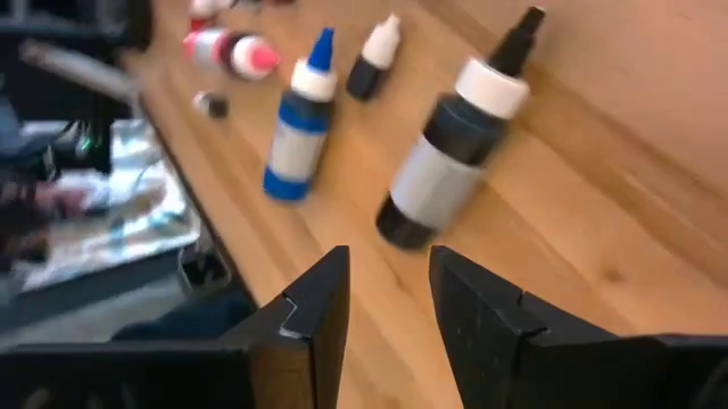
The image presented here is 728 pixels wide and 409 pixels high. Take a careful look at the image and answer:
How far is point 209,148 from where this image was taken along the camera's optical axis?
397mm

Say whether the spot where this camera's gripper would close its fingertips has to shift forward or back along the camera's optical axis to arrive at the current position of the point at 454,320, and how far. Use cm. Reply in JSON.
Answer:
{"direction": "back", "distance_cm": 2.4}

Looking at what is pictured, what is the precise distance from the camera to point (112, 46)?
1.823 ft

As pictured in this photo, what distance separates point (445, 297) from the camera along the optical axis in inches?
3.57

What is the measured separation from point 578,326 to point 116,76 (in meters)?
0.659

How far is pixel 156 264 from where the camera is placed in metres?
2.628

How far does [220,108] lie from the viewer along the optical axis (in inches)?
13.87

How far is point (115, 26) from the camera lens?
1.500 feet

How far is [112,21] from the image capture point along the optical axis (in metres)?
0.462

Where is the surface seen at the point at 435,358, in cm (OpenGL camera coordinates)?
(4.5, -9.5, -22.9)

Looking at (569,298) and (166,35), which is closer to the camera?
(569,298)

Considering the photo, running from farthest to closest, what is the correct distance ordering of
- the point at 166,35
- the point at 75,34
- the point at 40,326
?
the point at 40,326, the point at 75,34, the point at 166,35

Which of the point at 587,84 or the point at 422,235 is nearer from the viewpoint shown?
the point at 587,84

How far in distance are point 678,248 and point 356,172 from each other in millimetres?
168

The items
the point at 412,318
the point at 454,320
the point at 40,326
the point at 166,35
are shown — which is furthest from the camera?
the point at 40,326

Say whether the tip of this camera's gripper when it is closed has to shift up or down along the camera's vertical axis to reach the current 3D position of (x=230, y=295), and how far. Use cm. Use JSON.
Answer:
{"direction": "down", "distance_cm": 8.1}

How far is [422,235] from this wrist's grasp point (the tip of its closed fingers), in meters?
0.091

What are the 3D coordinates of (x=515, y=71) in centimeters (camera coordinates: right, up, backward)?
(6.2, 5.4, -14.8)

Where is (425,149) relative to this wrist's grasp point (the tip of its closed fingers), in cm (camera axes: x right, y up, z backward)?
(1.8, 4.3, -6.0)

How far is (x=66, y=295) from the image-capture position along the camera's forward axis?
7.088 ft

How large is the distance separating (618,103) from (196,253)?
39.1 cm

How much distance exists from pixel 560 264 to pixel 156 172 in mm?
3379

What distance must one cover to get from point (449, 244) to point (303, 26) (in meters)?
0.177

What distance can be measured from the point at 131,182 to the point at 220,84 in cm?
304.1

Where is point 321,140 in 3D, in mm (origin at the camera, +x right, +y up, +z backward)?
(-27, 43, -250)

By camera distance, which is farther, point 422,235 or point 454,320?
point 422,235

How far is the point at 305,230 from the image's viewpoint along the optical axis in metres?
0.300
